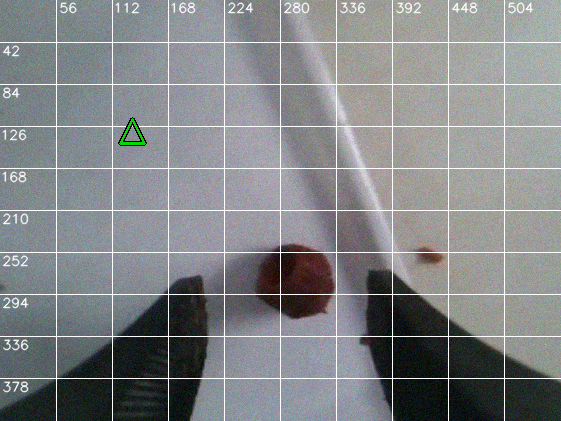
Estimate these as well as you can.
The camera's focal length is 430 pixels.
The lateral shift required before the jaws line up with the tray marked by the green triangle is 2 inches to the left.
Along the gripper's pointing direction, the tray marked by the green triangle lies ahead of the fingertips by 2 inches.
